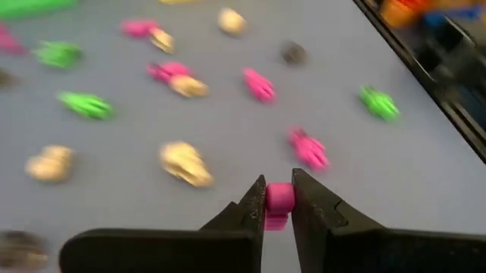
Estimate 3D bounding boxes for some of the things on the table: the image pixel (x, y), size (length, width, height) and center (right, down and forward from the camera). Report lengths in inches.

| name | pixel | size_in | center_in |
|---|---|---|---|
| beige plastic toy | [180, 159] | [1.5, 0.8, 0.7] | [-1.4, 0.8, 6.5] |

